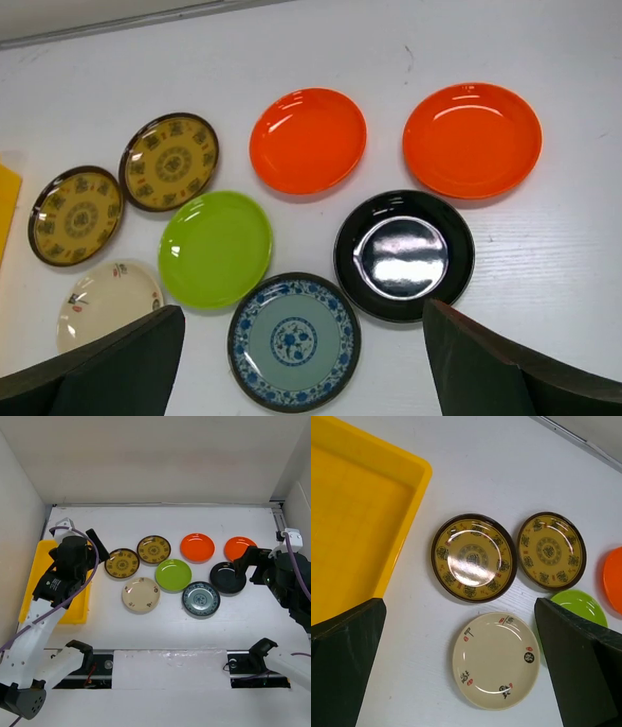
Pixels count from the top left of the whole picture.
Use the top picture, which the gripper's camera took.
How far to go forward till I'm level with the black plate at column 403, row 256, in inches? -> About 8.7in along the axis.
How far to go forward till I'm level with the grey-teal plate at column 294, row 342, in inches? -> About 5.8in along the axis.
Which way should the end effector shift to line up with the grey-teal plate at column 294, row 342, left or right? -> Going by the photo, left.
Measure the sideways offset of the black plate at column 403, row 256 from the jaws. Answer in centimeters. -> Roughly 10.3cm right for the black plate at column 403, row 256.
